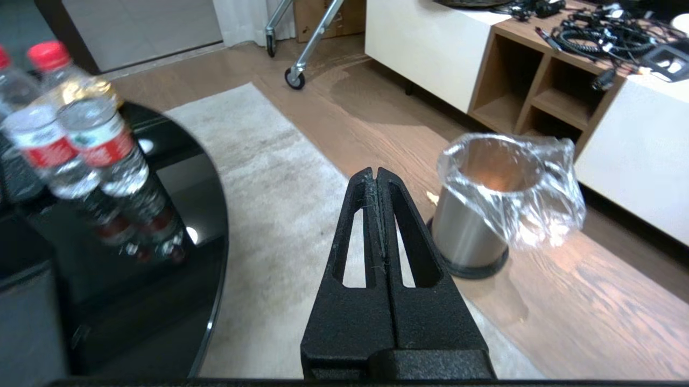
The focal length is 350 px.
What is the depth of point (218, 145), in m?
1.285
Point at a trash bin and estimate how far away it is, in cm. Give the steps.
Location: (510, 203)
Opposite edges: (438, 204), (584, 211)
Size in the image = sqrt((584 - 438)^2 + (211 - 204)^2) = 146 px
Actual size ≈ 29.9 cm
Depth = focal length * actual size / size in the image = 350 * 29.9 / 146 = 71.7 cm
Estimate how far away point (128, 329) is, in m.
0.361
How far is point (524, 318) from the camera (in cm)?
82.8
